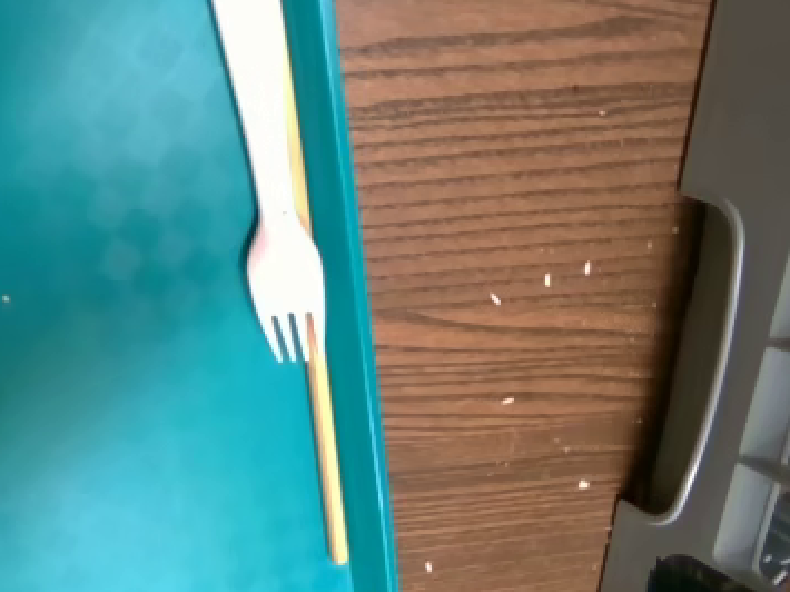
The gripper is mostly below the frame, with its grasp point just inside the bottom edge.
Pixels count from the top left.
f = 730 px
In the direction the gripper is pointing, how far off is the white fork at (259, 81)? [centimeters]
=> 16.8 cm
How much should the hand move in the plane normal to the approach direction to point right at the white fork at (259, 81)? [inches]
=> 0.5 in left, then 1.6 in up
